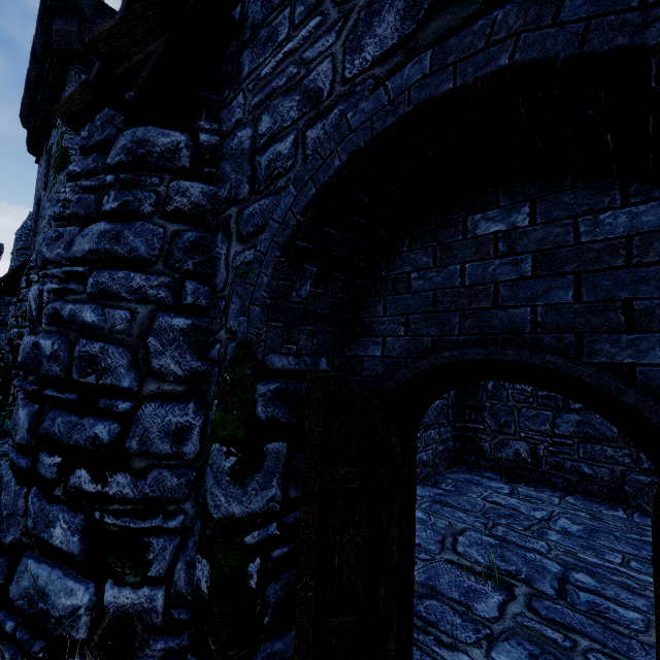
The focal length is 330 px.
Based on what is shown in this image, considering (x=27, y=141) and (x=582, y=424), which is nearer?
(x=582, y=424)

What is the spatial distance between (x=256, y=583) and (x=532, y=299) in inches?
113

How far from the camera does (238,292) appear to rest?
2904mm

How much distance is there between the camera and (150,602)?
2.61 m

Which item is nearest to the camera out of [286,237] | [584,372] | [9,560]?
[584,372]

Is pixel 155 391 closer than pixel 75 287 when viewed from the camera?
Yes

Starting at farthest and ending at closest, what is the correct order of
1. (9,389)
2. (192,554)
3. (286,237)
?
(9,389)
(192,554)
(286,237)

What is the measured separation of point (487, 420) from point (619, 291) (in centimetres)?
783

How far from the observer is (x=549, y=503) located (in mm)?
6832

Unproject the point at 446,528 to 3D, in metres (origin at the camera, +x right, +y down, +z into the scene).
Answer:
(1.98, 3.38, 5.62)

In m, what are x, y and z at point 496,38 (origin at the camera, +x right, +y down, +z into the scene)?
(0.74, -1.29, 1.46)

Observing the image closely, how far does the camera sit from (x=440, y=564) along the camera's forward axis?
4613 millimetres

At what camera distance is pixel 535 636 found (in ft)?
11.3

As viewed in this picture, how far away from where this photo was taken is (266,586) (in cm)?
255

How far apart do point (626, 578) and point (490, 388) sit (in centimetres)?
475

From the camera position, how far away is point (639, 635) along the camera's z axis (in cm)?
353

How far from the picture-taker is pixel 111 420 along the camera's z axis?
2939 mm

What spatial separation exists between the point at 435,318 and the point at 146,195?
3.08m

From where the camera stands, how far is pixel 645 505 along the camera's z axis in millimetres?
6695

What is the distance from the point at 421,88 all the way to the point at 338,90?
0.79 metres

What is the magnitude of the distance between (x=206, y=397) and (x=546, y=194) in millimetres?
3183

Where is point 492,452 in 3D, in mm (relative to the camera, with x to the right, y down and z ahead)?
(4284, 3223, 8703)
